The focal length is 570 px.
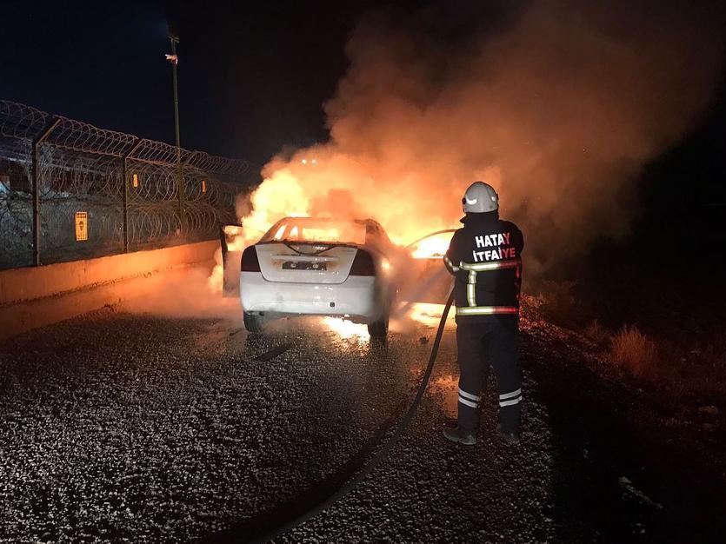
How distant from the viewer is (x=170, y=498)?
128 inches

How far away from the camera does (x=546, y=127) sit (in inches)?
467

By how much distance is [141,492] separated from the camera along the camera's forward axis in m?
3.31

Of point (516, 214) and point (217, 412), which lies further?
point (516, 214)

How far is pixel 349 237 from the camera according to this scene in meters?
7.13

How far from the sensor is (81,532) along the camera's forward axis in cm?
291

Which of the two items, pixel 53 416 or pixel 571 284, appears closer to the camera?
pixel 53 416

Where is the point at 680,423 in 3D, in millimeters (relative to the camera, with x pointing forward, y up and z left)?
(5380, -1443, -3019)

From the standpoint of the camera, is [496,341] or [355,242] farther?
[355,242]

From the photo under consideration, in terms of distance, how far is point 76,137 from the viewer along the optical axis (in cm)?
911

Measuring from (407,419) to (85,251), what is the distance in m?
7.82

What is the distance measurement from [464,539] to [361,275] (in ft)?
12.1

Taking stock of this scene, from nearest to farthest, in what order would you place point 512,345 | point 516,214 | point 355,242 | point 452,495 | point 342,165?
point 452,495 < point 512,345 < point 355,242 < point 342,165 < point 516,214

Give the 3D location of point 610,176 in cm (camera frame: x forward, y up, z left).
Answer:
(1472, 247, -643)

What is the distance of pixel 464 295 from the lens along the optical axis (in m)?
4.12

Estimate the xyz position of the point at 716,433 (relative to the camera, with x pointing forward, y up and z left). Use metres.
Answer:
(5.57, -1.59, -3.48)

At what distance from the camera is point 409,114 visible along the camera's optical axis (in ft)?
39.7

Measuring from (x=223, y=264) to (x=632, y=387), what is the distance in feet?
17.4

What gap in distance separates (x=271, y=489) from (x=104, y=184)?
9.10 metres

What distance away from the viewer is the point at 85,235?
9337mm

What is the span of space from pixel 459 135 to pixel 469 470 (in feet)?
31.1

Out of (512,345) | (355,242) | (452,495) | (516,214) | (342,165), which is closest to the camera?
(452,495)

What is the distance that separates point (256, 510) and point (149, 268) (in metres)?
8.82
